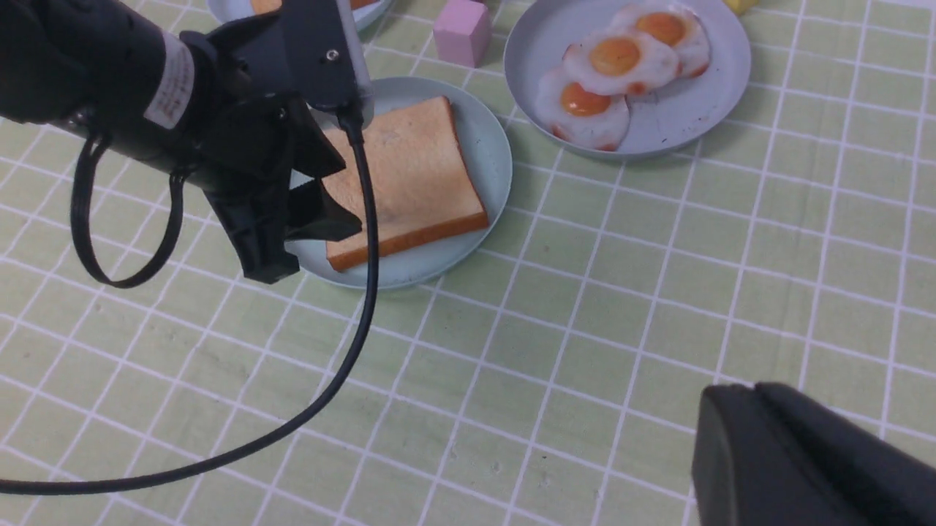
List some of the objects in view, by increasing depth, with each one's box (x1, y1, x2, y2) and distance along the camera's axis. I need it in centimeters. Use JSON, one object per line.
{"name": "slice of bread", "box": [323, 96, 489, 272], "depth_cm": 47.9}
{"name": "gray plate", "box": [504, 0, 751, 159], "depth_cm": 50.6}
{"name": "gray plate", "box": [287, 77, 513, 289], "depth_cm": 50.8}
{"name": "fried egg", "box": [534, 66, 630, 151], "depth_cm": 51.1}
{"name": "fried egg", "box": [562, 27, 679, 96], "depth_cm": 51.3}
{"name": "pink block", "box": [433, 0, 492, 68], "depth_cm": 52.6}

